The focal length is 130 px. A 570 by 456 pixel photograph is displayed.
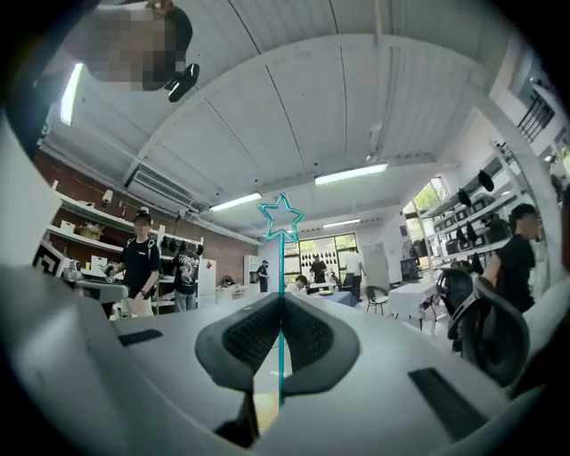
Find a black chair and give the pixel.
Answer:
[491,331]

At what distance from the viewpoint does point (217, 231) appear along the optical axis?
412.1 cm

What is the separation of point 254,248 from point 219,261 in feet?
7.688

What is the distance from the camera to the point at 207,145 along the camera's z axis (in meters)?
1.702

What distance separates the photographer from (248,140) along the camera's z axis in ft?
5.685

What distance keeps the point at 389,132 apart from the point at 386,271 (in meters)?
5.041

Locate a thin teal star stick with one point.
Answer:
(281,266)

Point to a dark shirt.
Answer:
(143, 266)

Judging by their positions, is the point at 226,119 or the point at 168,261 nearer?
the point at 226,119

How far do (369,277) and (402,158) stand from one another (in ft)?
14.587

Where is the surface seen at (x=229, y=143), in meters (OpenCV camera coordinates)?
(-0.821, -1.230, 1.746)

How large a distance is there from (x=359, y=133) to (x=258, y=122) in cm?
144.8

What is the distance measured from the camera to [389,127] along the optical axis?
142.6 cm

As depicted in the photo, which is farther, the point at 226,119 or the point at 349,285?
the point at 349,285

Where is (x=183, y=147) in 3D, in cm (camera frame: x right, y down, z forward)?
(-157.0, -123.3, 163.7)

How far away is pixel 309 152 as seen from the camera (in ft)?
6.628

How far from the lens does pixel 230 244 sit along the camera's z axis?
15.906 feet

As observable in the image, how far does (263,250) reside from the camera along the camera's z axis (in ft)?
20.735

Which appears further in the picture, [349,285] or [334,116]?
[349,285]

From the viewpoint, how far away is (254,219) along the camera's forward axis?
4513 millimetres
